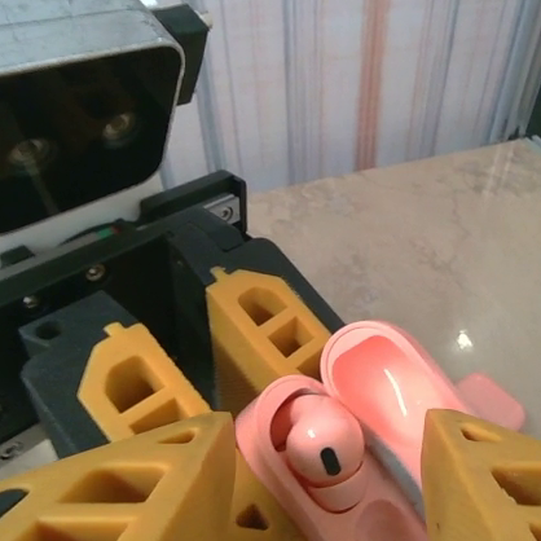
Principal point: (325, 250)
Determine where the earbud lies with respect to the gripper's fingertips, reporting x, y, z in inches with camera axes x right, y down, z forward.
(0.0, 0.1, 0.1)
